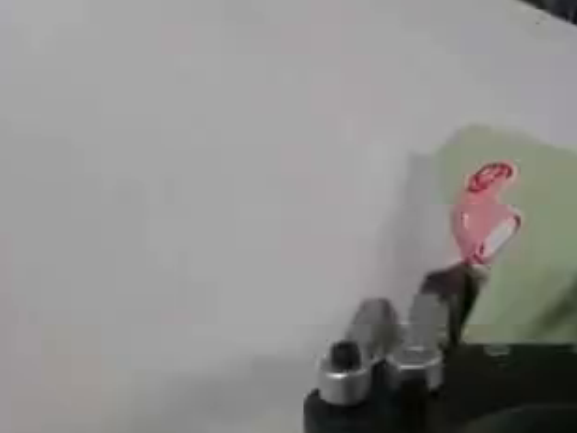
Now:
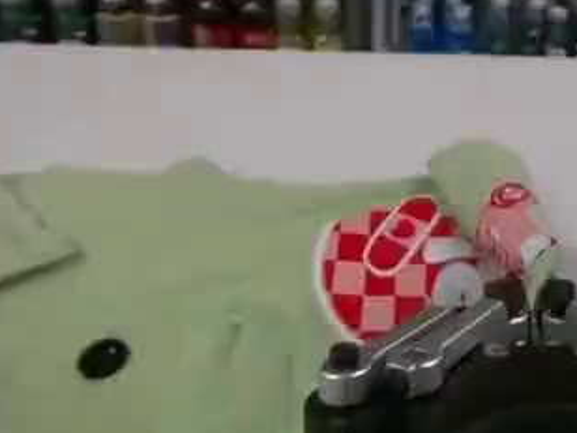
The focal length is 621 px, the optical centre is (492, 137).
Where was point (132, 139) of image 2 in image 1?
[466, 34]
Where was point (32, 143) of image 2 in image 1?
[404, 7]
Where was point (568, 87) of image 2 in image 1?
out of view
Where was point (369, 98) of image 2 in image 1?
out of view
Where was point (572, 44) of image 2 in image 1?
out of view
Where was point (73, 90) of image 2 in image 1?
out of view
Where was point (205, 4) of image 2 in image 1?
out of view
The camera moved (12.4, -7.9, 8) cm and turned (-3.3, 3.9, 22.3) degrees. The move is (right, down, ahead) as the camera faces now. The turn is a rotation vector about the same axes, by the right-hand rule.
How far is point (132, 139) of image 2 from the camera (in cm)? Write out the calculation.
In image 1: (466, 34)
Lens distortion: small
Without the rotation = (466, 34) rotated by (3.3, -3.9, -22.3) degrees = (379, 23)
Disparity in x = 379 - 132 = 247 px
Pixels from centre = 379 - 492 = -113 px
Depth = (focal length · move right - pixels from centre · move ahead) / disparity = (621 · 12.4 - (-113) · 8) / 247 = (7700.4 - (-904)) / 247 = 8604.4 / 247 = 34.8 cm
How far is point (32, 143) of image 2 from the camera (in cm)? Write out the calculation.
In image 1: (404, 7)
Lens distortion: small
Without the rotation = (404, 7) rotated by (3.3, -3.9, -22.3) degrees = (309, 21)
Disparity in x = 309 - 32 = 277 px
Pixels from centre = 309 - 492 = -183 px
Depth = (focal length · move right - pixels from centre · move ahead) / disparity = (621 · 12.4 - (-183) · 8) / 277 = (7700.4 - (-1464)) / 277 = 9164.4 / 277 = 33.1 cm
